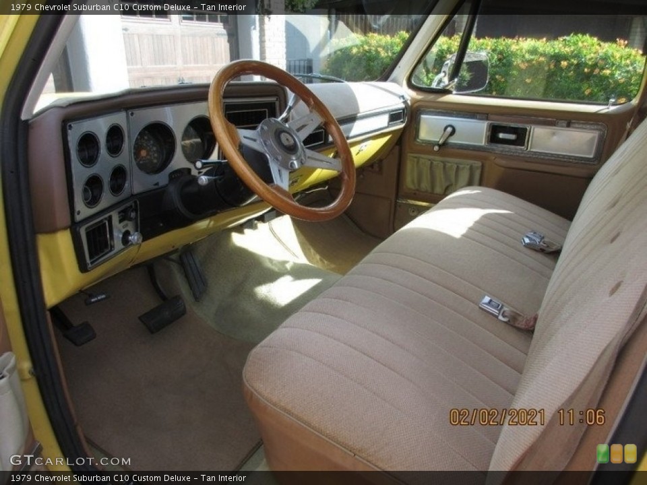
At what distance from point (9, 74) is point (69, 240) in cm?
44

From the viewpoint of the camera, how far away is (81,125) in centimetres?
130

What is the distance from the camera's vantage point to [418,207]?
3002 mm

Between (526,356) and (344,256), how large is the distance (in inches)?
66.8

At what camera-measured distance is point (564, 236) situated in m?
2.10

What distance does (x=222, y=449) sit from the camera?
169cm

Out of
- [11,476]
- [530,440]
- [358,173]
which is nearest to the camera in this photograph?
[530,440]

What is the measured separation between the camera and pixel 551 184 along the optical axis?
8.54 feet

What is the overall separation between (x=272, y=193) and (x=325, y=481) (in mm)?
713

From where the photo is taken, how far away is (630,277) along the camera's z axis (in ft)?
2.62

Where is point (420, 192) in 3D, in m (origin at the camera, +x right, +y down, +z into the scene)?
(0.57, -0.29, 2.97)

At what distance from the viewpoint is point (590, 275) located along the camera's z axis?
3.39ft

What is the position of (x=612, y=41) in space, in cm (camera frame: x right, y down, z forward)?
(140, -98, 247)

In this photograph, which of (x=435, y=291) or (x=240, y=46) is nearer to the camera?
(x=435, y=291)

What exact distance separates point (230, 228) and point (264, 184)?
47.4 inches

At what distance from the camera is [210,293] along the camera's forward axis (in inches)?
91.0

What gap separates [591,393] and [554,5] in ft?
7.50

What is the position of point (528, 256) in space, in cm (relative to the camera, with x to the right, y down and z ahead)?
(75, 5, 185)

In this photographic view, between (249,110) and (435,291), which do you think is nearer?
(435,291)

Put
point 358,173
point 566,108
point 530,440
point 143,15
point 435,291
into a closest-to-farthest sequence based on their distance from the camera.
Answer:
point 530,440 → point 435,291 → point 566,108 → point 358,173 → point 143,15

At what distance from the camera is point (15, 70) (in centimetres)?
109

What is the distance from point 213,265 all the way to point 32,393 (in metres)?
1.15

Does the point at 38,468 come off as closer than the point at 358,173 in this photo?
Yes
